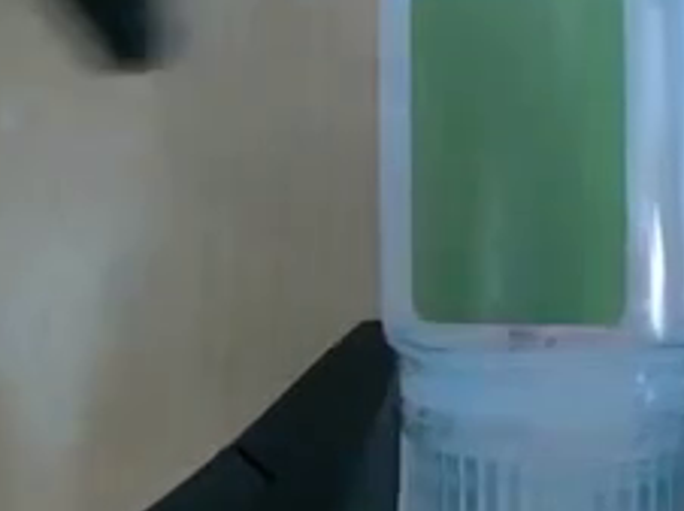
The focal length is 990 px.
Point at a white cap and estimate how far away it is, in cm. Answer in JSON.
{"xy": [561, 497], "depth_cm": 8.4}
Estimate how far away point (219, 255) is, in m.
0.12
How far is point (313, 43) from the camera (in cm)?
12.2
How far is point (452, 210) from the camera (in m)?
0.09
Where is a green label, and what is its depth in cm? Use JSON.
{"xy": [516, 22], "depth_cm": 8.3}
